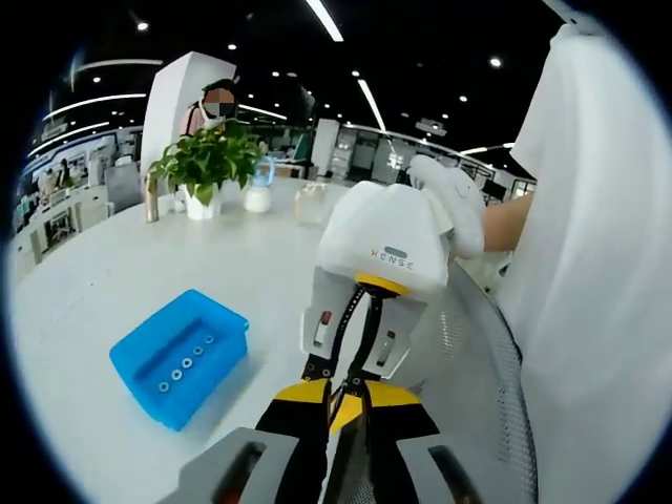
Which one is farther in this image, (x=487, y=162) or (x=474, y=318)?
(x=487, y=162)

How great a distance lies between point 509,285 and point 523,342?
6.6cm

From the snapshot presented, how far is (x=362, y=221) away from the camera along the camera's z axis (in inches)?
3.82

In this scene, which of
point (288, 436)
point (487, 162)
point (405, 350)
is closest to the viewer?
point (288, 436)

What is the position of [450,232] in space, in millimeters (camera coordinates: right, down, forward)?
(50, -20, 98)

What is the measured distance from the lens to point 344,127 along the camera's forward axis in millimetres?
4640

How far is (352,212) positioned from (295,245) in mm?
492

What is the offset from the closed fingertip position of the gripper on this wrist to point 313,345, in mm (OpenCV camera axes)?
(-29, -5, 39)

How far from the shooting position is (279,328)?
1.048 ft

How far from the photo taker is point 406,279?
0.305ft

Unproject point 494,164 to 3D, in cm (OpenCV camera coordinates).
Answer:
(376.4, -282.3, 432.5)

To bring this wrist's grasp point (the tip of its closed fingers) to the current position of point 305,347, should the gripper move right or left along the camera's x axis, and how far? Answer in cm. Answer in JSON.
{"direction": "left", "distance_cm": 3.6}

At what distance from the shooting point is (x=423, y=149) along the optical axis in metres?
4.64

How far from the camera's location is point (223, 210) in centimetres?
72.0

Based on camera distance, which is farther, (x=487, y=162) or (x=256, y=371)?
(x=487, y=162)

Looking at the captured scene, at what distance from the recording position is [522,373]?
0.402 feet

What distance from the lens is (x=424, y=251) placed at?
9.4 centimetres

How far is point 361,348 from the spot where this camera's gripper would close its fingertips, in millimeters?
41

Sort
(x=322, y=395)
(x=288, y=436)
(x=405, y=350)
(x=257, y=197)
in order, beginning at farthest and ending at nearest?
(x=257, y=197), (x=405, y=350), (x=322, y=395), (x=288, y=436)

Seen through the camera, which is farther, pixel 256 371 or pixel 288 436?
pixel 256 371

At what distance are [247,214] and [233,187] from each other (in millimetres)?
544

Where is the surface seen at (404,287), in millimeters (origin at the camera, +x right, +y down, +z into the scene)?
(25, 6, 96)

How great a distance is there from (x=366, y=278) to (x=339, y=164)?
5.72 meters

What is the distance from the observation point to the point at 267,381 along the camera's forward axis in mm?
237

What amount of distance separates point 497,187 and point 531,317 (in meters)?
4.48

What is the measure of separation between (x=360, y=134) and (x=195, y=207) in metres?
5.27

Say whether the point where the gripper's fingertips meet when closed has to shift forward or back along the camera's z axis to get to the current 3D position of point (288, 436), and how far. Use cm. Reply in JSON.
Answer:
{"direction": "back", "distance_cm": 5.8}
